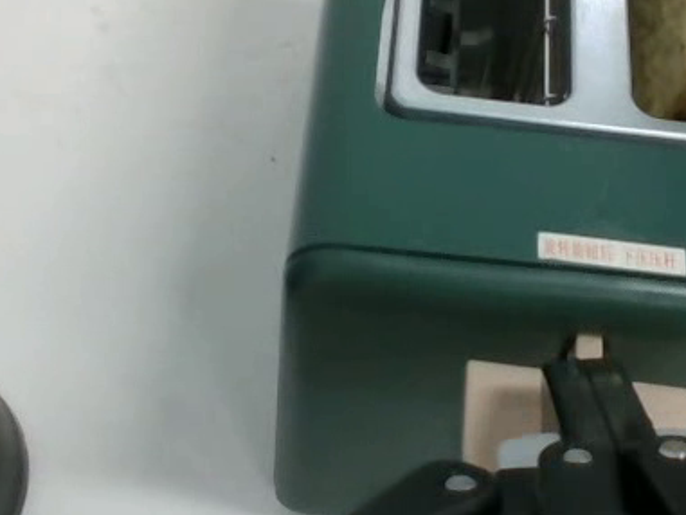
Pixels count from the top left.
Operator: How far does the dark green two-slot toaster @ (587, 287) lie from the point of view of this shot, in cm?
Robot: About 20.8cm.
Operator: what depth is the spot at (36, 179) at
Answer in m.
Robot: Depth: 0.443m.
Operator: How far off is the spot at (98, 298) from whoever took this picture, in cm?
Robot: That's 41.4cm.
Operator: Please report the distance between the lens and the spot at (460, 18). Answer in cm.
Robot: Roughly 31.5cm from the viewpoint.
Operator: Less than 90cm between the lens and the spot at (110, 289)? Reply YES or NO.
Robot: YES.
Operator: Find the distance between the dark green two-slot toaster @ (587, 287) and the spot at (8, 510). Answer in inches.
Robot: 8.8in or so.
